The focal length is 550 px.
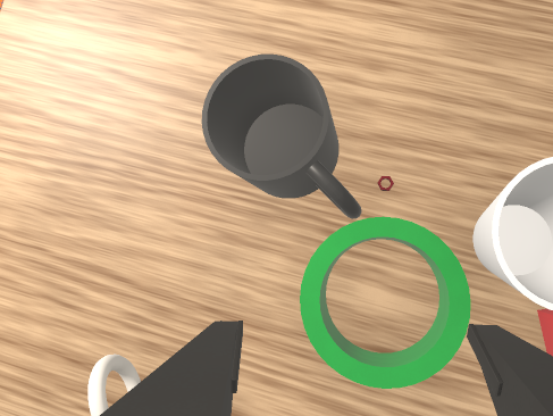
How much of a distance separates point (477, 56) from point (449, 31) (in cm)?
2.7

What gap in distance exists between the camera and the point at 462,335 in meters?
0.320

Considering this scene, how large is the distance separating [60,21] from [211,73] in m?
0.132

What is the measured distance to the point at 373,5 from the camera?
39.4cm

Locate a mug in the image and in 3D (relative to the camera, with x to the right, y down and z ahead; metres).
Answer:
(275, 130), at (-0.001, -0.056, 0.394)

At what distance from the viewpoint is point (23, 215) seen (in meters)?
0.425

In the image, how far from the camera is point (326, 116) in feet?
0.969

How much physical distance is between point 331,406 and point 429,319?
0.088 m

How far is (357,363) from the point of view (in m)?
0.329

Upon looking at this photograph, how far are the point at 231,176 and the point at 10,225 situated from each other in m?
0.173

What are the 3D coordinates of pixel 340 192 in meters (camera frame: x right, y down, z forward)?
(0.035, -0.009, 0.305)

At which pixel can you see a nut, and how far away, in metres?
[385,177], 0.377 metres

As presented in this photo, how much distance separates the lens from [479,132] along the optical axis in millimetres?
374

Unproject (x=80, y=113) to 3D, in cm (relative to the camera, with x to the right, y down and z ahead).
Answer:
(-14.9, -7.2, 42.5)

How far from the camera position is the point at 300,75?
31.4 centimetres

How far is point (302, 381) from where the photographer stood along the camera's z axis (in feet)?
1.248
